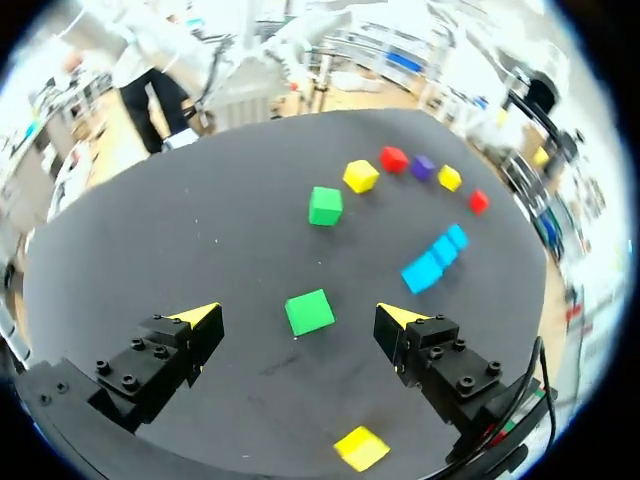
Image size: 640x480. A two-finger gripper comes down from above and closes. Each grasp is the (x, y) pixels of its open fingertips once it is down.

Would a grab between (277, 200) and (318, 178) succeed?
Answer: No

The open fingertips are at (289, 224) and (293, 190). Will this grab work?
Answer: No

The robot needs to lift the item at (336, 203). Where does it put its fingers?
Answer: [[300, 208], [344, 213]]

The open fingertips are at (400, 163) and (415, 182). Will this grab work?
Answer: No

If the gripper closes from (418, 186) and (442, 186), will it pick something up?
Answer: No

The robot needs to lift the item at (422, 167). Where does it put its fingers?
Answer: [[403, 164], [434, 177]]

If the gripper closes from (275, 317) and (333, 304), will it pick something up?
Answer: Yes

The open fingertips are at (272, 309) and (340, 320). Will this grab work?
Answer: Yes

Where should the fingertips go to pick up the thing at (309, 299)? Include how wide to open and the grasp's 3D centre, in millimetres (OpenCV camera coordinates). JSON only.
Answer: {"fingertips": [[278, 324], [333, 306]], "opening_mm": 53, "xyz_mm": [1, 74, 178]}

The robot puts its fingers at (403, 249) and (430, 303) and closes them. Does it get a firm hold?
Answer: Yes

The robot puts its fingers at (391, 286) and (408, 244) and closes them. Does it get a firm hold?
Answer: No

